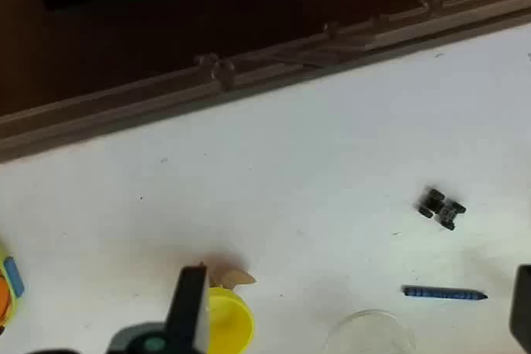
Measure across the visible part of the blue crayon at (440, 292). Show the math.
Real size: about 8.3 cm
Edge pixels: (402, 290), (486, 296)
Size in the image = sqrt((486 - 402)^2 + (296 - 290)^2) = 84 px
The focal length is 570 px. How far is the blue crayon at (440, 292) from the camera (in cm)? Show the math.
Depth = focal length * real size / size in the image = 570 * 8.3 / 84 = 56.3 cm
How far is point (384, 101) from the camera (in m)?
0.479
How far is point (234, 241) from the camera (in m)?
0.499
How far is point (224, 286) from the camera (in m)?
0.487
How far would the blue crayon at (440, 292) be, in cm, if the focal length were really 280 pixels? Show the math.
Depth = focal length * real size / size in the image = 280 * 8.3 / 84 = 27.7 cm
